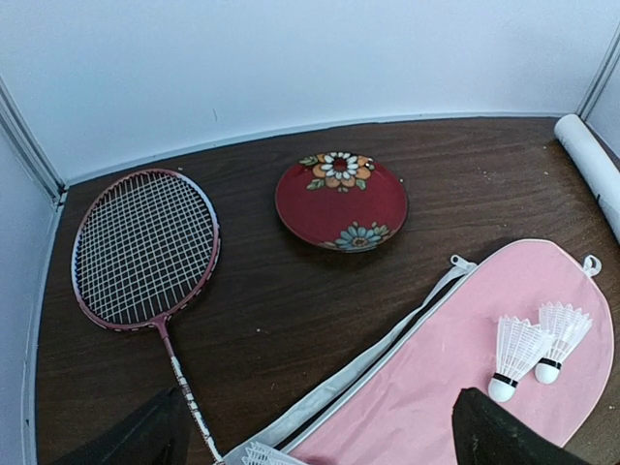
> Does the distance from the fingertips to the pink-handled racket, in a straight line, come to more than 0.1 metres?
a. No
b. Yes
b.
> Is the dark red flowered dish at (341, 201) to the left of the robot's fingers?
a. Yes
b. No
b.
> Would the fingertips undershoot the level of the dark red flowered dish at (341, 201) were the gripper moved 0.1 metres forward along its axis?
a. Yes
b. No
a.
